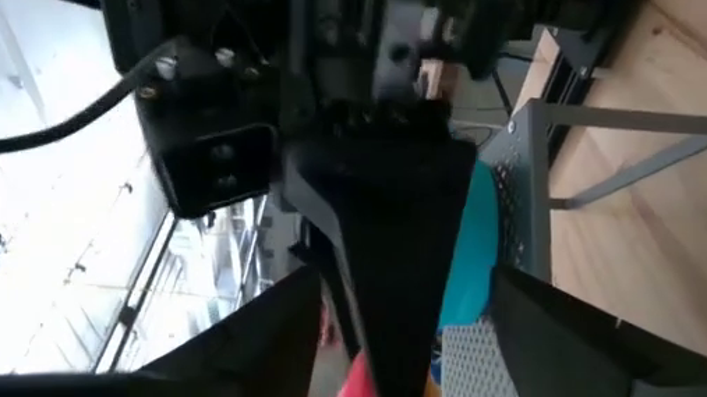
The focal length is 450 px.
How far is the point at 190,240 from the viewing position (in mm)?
4376

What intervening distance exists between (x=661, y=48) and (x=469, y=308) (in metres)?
0.297

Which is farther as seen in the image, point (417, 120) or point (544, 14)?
point (544, 14)

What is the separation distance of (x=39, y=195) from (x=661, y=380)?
146.24 inches

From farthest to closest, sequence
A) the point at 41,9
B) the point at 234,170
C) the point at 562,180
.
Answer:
1. the point at 41,9
2. the point at 562,180
3. the point at 234,170

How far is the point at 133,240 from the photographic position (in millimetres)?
4304

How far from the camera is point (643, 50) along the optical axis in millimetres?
425

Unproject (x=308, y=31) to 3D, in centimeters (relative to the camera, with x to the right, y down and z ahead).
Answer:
(-1.2, -4.7, 12.9)

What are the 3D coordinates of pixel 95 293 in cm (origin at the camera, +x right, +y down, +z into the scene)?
(-215.3, 79.3, 379.4)

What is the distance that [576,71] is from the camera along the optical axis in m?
0.500

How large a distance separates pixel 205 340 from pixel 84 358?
14.655ft

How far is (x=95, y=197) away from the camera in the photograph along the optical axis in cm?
366.4

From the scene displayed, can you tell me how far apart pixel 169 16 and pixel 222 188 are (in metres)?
0.079

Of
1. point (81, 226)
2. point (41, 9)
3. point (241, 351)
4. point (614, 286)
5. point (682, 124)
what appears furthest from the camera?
point (81, 226)

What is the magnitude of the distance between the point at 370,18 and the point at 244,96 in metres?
0.063

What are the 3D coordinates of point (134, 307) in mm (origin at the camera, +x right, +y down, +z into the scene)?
(-1469, 731, 3044)

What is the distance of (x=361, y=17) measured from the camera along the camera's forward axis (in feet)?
0.393

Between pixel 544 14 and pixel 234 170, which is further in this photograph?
pixel 544 14

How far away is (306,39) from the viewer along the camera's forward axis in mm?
132

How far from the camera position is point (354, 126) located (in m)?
0.130

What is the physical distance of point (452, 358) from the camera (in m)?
0.437

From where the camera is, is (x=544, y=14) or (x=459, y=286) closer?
(x=459, y=286)

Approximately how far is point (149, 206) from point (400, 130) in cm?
487.4
